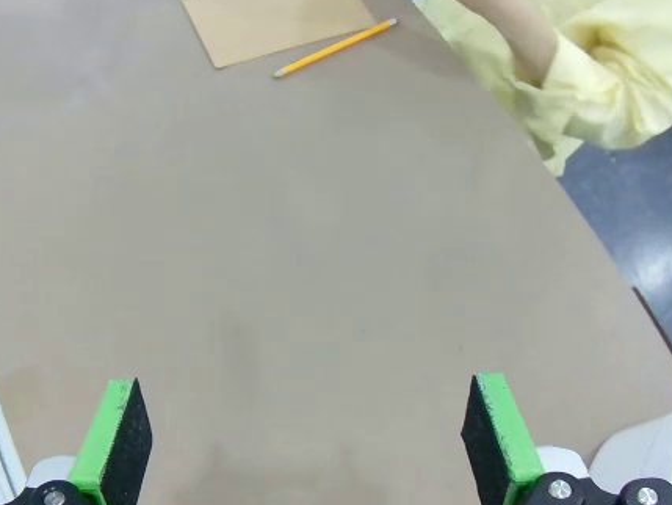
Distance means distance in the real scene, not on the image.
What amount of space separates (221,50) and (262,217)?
8.58 inches

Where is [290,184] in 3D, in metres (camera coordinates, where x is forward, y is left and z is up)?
(0.547, 0.044, 0.066)

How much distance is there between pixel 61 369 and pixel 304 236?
25.1 cm

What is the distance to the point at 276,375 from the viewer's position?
0.470 meters

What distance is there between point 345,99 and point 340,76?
0.112ft

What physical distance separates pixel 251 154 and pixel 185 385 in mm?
235

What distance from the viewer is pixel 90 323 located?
0.465m

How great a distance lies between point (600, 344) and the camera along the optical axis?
1.703 feet

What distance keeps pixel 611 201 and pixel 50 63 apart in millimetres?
1711

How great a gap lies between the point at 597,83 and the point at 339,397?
1.405 ft

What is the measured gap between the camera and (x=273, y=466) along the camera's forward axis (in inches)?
17.25

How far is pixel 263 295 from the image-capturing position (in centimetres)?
49.7

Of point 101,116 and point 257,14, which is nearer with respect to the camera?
point 101,116

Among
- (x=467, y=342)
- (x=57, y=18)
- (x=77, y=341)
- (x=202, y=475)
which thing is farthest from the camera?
(x=57, y=18)

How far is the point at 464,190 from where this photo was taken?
571 millimetres

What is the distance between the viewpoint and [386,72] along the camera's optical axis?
624mm

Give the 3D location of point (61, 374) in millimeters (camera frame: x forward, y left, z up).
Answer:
(443, 234, -106)

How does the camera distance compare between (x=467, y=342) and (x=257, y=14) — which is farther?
(x=257, y=14)

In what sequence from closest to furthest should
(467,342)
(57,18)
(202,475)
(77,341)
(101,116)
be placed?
(202,475) → (77,341) → (467,342) → (101,116) → (57,18)

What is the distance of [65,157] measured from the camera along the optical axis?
52.8 centimetres

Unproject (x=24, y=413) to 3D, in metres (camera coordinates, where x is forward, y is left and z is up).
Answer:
(0.423, 0.265, -0.140)

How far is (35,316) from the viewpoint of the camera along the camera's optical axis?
459 millimetres

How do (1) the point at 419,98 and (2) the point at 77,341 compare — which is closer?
(2) the point at 77,341
